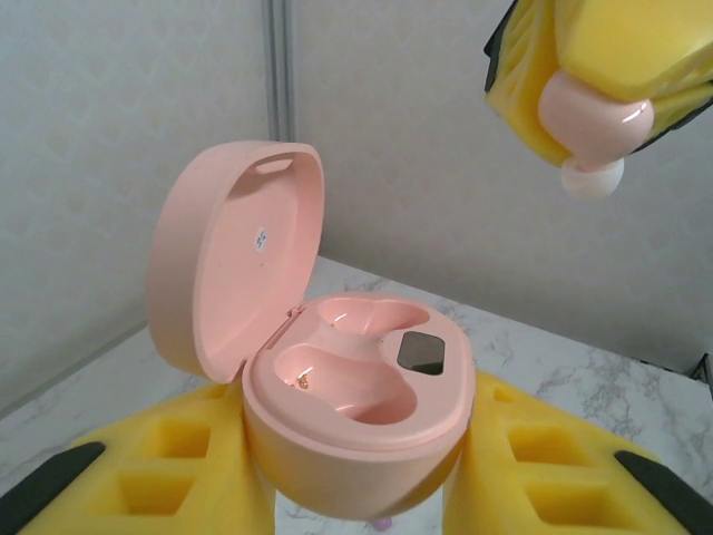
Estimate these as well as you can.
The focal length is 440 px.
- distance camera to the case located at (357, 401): 7.6cm.
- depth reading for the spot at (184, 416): 6.8cm.
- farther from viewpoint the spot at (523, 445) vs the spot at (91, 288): The spot at (91, 288).
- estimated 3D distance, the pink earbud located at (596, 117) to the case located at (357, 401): 6.7cm.
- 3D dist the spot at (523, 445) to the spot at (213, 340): 5.3cm.
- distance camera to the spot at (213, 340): 7.3cm.
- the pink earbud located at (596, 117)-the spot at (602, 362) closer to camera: The pink earbud located at (596, 117).
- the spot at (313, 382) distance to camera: 7.9cm.
